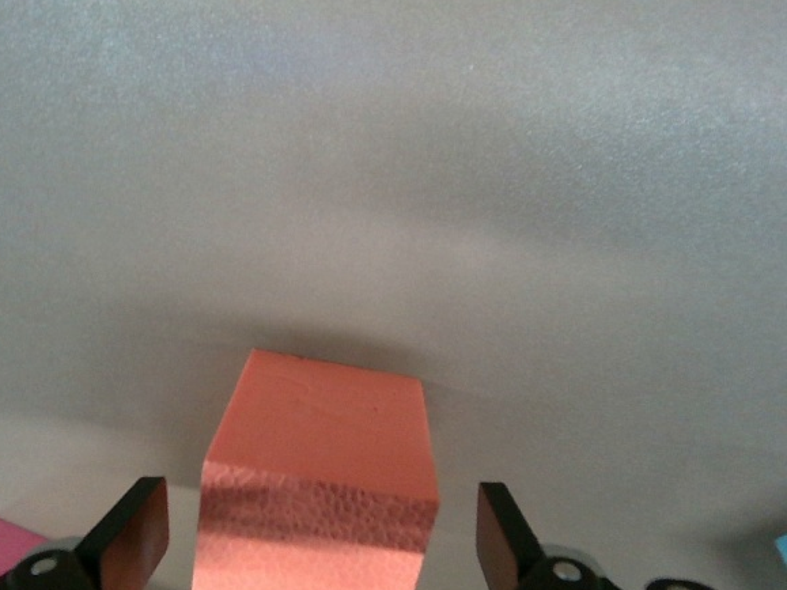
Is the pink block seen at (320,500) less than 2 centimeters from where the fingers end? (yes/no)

no

